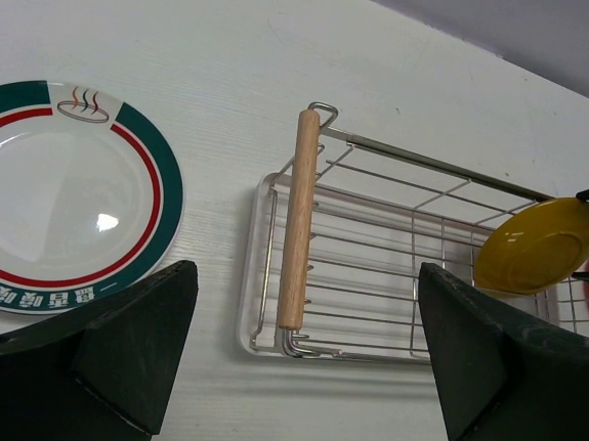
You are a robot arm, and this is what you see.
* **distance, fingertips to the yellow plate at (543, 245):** 364 mm
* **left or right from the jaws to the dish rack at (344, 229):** right
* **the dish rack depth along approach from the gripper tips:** 205 mm
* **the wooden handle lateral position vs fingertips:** left 7 mm
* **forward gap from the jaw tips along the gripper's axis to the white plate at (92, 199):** 159 mm
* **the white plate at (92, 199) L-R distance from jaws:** left 197 mm
